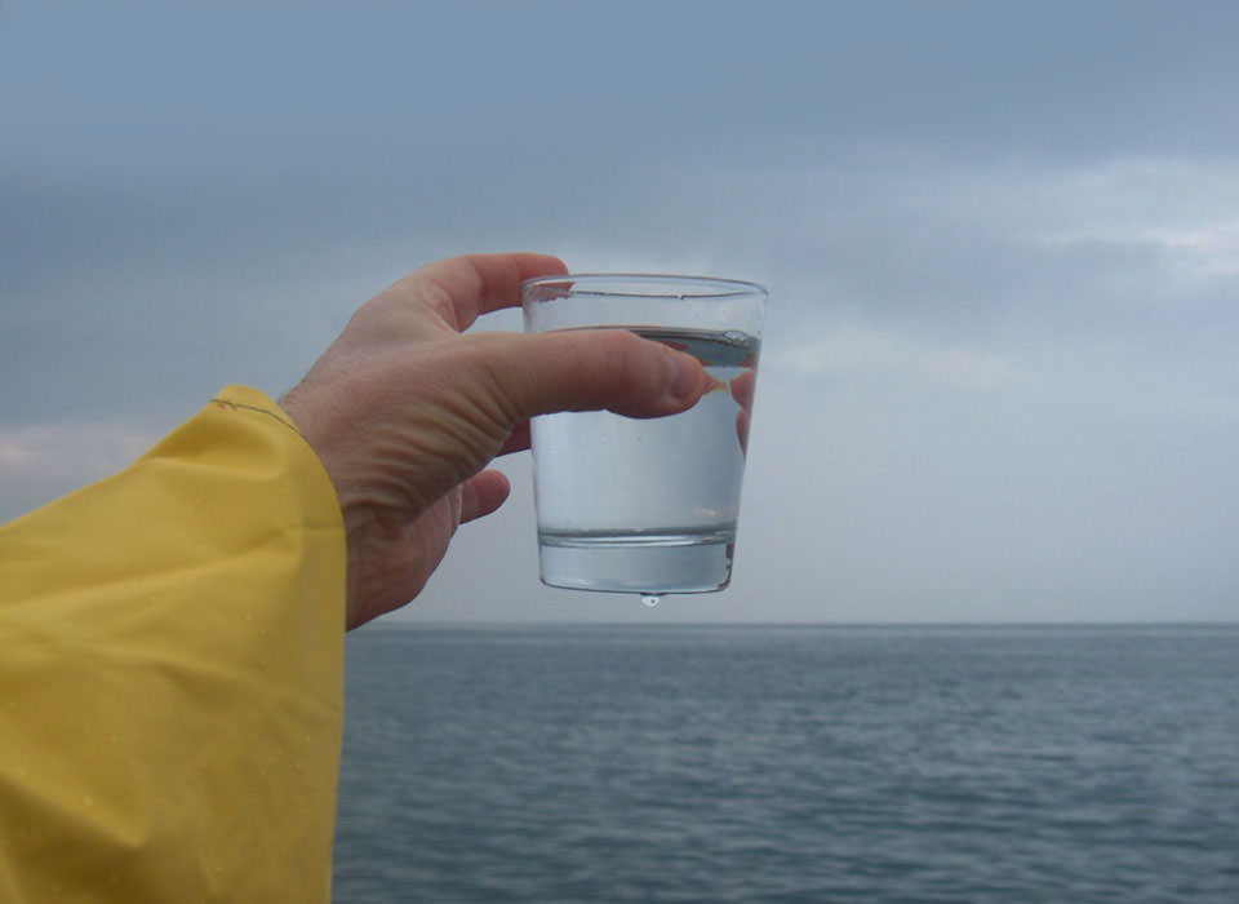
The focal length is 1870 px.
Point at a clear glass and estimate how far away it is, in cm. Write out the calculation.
Position in the image: (654, 462)
Edges: (626, 592), (670, 277)
Size in the image = sqrt((670 - 626)^2 + (592 - 277)^2) = 318 px
Actual size ≈ 9.5 cm
Distance = focal length * actual size / size in the image = 1870 * 9.5 / 318 = 55.9 cm
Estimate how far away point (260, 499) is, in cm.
45.2
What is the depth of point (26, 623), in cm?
42.0
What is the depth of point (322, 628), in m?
0.461
